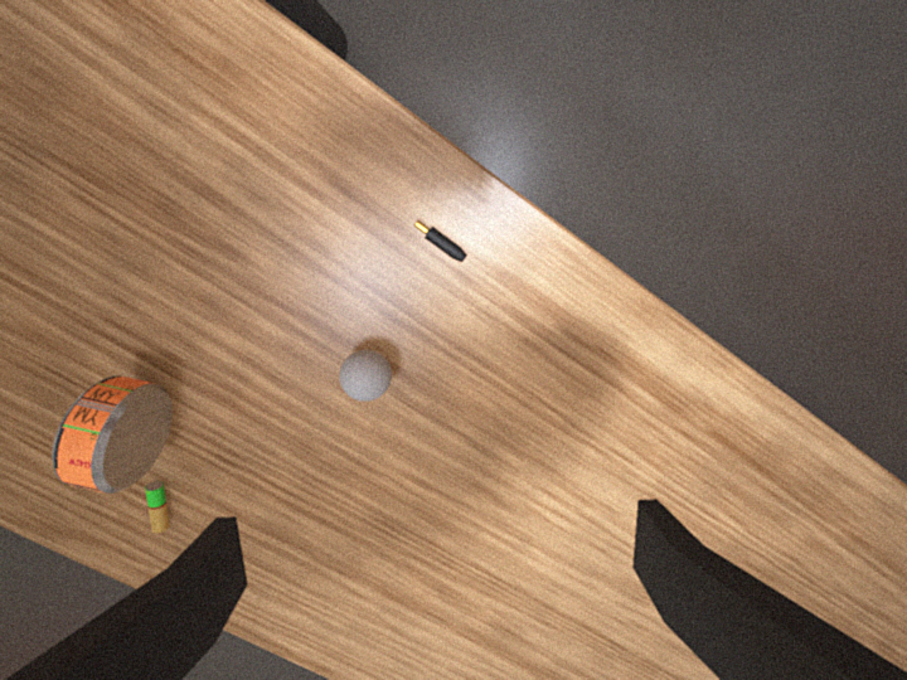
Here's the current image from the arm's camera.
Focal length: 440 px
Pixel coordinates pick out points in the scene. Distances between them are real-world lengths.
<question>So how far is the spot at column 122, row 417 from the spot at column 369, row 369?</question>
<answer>17.8 centimetres</answer>
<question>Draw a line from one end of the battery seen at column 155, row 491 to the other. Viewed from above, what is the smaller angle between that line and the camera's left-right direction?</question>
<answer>83 degrees</answer>
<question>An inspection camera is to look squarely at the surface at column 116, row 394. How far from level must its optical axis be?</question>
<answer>12 degrees</answer>
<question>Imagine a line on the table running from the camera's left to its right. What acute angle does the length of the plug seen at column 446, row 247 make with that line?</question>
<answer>36 degrees</answer>
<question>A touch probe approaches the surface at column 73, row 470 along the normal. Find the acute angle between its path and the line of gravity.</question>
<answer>4 degrees</answer>
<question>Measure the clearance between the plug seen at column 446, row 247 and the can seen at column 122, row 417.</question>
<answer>24.0 centimetres</answer>
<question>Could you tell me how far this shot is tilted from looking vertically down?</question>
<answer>21 degrees</answer>
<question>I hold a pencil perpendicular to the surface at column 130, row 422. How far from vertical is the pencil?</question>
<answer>90 degrees</answer>
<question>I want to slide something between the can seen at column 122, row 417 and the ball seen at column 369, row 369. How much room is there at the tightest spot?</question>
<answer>14.6 centimetres</answer>
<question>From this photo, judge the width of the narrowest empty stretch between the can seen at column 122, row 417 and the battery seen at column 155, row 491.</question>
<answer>4.3 centimetres</answer>
